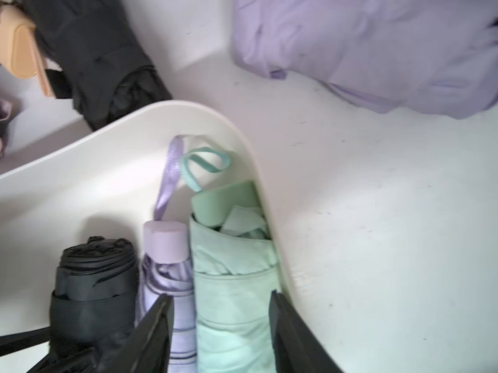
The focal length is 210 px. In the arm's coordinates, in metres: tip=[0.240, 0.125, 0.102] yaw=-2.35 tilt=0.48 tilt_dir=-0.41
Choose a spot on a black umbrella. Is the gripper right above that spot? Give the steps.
Black umbrella: at (84, 34)
Where the gripper would land: (231, 268)
Offset right in the picture ≈ -0.108 m
Offset up in the picture ≈ 0.151 m
Picture right, in the arm's axes = (cos(yaw), sin(yaw)) = (cos(-2.35), sin(-2.35)) = (-0.703, -0.711)
Picture up, in the arm's axes = (-sin(yaw), cos(yaw)) = (0.711, -0.703)
Move = offset right × picture right + offset up × picture up = -0.108 × (-0.703, -0.711) + 0.151 × (0.711, -0.703) = (0.183, -0.029) m
Goal = tip + move = (0.240, 0.125) + (0.183, -0.029) = (0.423, 0.096) m
Length of the move = √(0.183² + (-0.029)²) = 0.185 m
Lined up (within 0.02 m)? 0.185 ≥ 0.02, so no
